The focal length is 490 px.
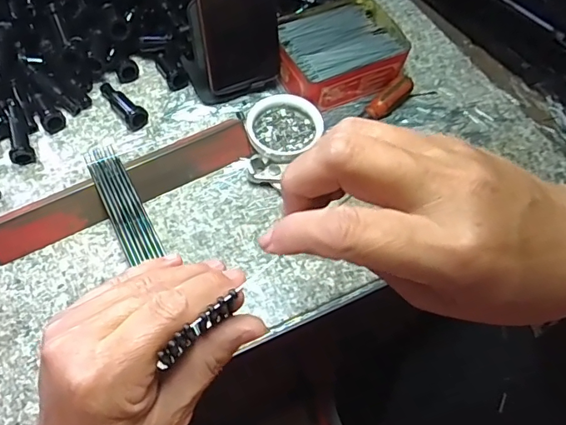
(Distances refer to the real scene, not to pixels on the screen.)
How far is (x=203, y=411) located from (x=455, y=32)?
0.766 meters

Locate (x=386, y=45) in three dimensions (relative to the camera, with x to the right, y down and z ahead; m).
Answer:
(0.107, -0.177, 0.548)

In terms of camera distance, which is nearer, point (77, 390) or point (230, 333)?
point (77, 390)

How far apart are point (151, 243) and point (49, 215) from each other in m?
0.095

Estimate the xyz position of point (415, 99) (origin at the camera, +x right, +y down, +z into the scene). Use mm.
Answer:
(140, -122, 563)

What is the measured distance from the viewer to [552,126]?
593 mm

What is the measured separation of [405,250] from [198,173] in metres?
0.334

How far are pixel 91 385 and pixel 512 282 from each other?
6.11 inches

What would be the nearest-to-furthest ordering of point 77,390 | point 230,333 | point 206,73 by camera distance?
point 77,390, point 230,333, point 206,73

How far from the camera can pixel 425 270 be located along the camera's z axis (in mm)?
180

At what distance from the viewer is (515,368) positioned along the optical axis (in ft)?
1.887

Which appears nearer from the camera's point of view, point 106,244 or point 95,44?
point 106,244

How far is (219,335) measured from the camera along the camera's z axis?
8.04 inches

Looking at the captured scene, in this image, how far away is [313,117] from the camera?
508mm

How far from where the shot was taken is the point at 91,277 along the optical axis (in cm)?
41.8

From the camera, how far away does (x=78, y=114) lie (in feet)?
1.668

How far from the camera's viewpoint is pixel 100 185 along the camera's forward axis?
1.422 feet

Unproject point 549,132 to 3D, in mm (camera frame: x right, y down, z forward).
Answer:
(287, -87, 590)

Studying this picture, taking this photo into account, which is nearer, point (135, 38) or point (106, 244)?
point (106, 244)

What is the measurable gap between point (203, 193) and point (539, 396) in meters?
0.420

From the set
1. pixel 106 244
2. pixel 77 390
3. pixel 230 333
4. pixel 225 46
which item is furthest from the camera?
pixel 225 46

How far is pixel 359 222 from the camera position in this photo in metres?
0.183

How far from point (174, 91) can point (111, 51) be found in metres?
0.082
